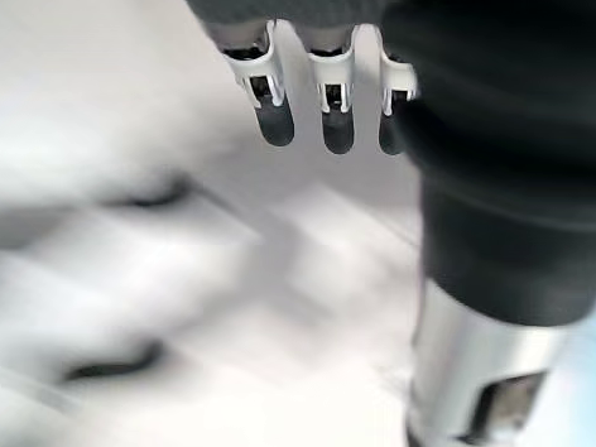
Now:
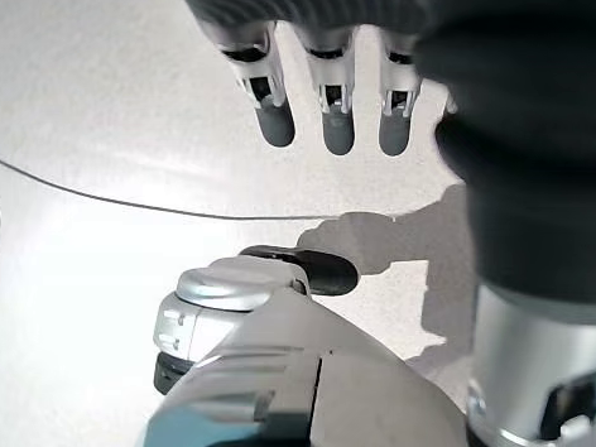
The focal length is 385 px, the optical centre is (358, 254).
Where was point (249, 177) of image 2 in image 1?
[86, 128]
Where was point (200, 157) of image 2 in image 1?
[13, 110]
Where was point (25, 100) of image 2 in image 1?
out of view
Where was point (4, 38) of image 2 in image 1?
out of view
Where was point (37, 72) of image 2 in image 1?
out of view
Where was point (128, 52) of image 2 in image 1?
out of view
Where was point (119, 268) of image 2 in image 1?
out of view
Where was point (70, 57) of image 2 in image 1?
out of view
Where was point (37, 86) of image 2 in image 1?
out of view
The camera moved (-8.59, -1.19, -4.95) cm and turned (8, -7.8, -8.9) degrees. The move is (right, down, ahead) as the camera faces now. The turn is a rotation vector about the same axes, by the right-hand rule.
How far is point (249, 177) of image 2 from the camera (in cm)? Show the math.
Same point in image 1: (86, 128)
Lens distortion: too large to triangulate
Depth by eye ≈ 66.2 cm
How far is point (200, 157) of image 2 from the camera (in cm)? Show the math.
Same point in image 1: (13, 110)
Lens distortion: too large to triangulate
Depth by eye ≈ 64.9 cm
